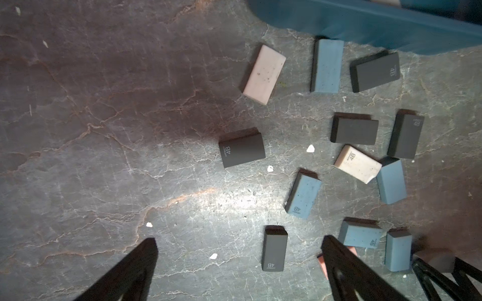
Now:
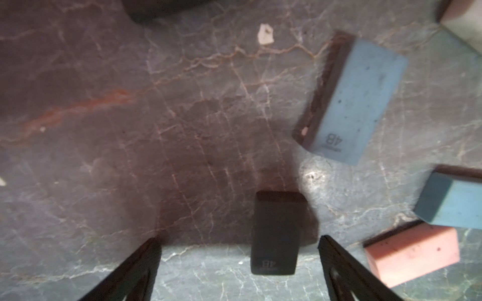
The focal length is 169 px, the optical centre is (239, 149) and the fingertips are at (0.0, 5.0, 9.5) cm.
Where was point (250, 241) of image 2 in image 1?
[261, 254]
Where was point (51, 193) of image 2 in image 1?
[171, 230]
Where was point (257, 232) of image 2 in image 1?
[266, 249]
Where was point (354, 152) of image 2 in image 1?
[305, 214]
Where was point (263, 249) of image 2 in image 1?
[268, 258]
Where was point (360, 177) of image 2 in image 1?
[311, 223]
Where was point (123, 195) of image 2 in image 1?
[204, 231]
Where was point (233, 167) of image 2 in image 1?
[255, 218]
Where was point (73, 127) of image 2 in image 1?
[189, 201]
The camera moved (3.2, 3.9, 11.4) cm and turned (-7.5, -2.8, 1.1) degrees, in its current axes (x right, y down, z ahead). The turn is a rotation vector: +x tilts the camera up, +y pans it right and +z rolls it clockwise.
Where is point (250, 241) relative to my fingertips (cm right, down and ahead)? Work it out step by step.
Match in image 1: (261, 254)
Lens distortion: small
With the camera's turn undone = (261, 254) rotated by (7.5, 2.8, -1.1) degrees = (269, 226)
Shift in x = 269 - 250 = 19 px
Pixels from centre = 269 - 239 = 30 px
Depth = (focal length * move right - pixels from centre * move ahead) / shift = (169 * 3.2 - 30 * 11.4) / 19 = (540.8 - 342) / 19 = 198.8 / 19 = 10.5 cm
Right of the camera ~ 0.7 cm
Down from the camera ~ 5.4 cm
From the fingertips = (right, down, depth) - fingertips = (0.7, 5.4, 10.5) - (0.0, 5.0, 9.5) = (0.7, 0.4, 1.0) cm
Between the fingers? maybe
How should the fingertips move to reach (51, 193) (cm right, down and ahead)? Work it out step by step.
Match in image 1: (171, 230)
Lens distortion: small
With the camera's turn undone = (171, 230) rotated by (7.5, 2.8, -1.1) degrees = (185, 204)
Shift in x = 185 - 51 = 134 px
Pixels from centre = 185 - 239 = -54 px
Depth = (focal length * move right - pixels from centre * move ahead) / shift = (169 * 3.2 - (-54) * 11.4) / 134 = (540.8 - (-615.6)) / 134 = 1156.4 / 134 = 8.6 cm
Right of the camera ~ -9.6 cm
Down from the camera ~ 2.1 cm
From the fingertips = (right, down, depth) - fingertips = (-9.6, 2.1, 8.6) - (0.0, 5.0, 9.5) = (-9.6, -2.9, -0.9) cm
Between the fingers? no
